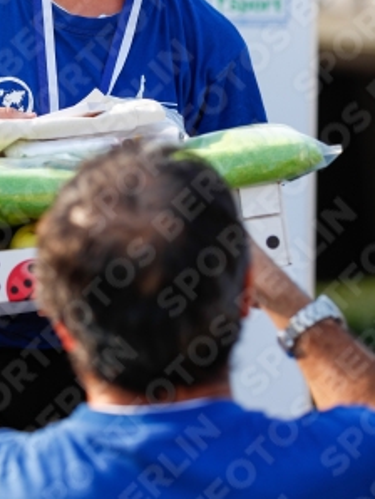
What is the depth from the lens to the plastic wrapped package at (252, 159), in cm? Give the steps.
Edges: (183, 143), (341, 150)
Actual size across the line of sight ≈ 16.0 cm
Size in the image = √((341 − 183)² + (150 − 143)²) = 158 px
Focal length ≈ 3000 px
Depth = focal length × actual size / size in the image = 3000 × 16.0 / 158 = 303.8 cm
